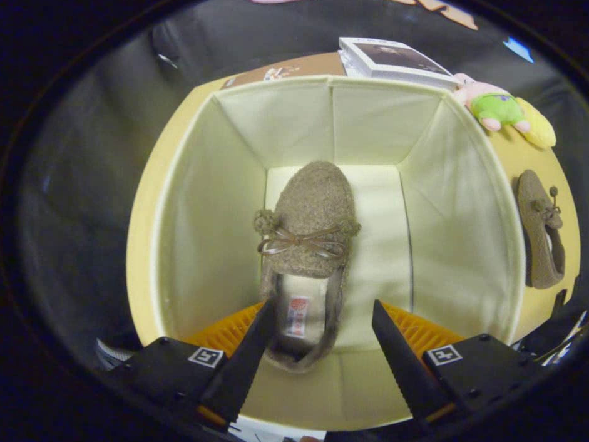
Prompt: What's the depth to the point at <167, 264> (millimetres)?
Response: 98

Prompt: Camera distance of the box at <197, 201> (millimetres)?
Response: 131

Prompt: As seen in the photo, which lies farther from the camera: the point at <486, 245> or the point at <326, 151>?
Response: point at <326, 151>

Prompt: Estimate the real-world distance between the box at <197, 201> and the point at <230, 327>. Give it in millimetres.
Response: 95

